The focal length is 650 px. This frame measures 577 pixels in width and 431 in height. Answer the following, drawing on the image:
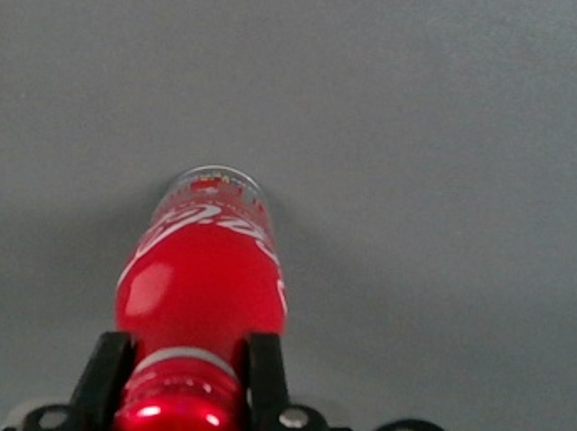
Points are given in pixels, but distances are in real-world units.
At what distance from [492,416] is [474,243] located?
0.090 metres

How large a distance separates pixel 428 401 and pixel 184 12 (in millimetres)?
221

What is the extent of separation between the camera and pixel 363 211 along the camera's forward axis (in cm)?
30.8

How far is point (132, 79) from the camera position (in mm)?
284

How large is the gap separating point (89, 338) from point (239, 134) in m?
0.123

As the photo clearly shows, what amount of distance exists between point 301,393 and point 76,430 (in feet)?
0.740

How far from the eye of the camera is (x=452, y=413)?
33.7 centimetres

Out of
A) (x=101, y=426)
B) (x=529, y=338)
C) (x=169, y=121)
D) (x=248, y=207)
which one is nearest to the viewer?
(x=101, y=426)

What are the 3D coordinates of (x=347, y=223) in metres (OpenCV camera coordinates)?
(0.027, 0.003, 0.309)

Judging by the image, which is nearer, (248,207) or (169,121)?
(248,207)

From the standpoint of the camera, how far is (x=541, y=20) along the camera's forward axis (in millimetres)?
294

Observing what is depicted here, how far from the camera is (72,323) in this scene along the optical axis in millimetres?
309

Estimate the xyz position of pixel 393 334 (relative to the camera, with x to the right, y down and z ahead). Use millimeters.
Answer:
(50, 57, 324)

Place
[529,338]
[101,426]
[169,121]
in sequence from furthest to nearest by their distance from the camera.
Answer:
[529,338] > [169,121] > [101,426]

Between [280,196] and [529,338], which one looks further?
[529,338]

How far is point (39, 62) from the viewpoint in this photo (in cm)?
27.8

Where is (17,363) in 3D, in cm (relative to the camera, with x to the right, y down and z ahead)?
(-13.3, 7.3, 31.2)

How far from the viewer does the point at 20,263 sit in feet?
0.984

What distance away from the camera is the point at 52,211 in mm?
295

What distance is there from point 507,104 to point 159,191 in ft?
0.541

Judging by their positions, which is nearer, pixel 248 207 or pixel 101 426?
pixel 101 426

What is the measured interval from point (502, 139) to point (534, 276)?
0.225ft

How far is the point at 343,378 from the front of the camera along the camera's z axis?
32.7 cm
